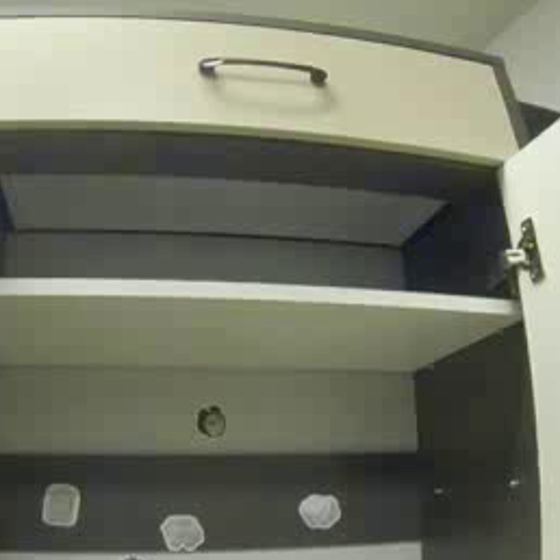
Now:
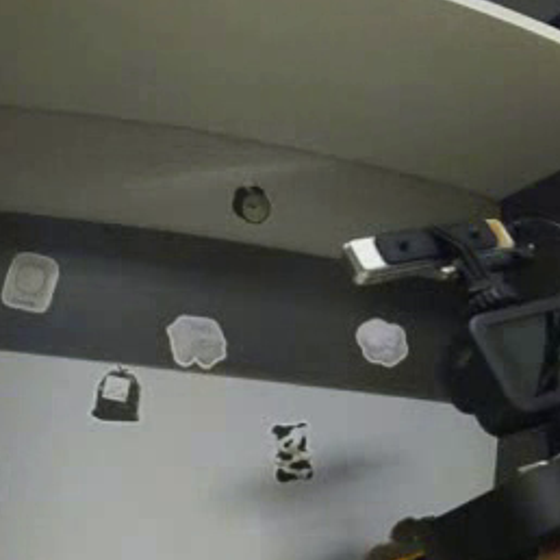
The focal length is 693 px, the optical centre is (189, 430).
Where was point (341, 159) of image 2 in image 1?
[275, 370]
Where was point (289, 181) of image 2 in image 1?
[237, 398]
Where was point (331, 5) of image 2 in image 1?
[229, 312]
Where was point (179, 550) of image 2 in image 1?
out of view
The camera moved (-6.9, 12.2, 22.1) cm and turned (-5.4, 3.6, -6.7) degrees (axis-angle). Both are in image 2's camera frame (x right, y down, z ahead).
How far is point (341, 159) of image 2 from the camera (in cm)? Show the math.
In image 1: (275, 370)
Lens distortion: too large to triangulate
Estimated depth ≈ 53.4 cm
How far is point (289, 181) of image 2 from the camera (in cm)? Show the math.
In image 1: (237, 398)
Lens distortion: too large to triangulate
Estimated depth ≈ 52.5 cm
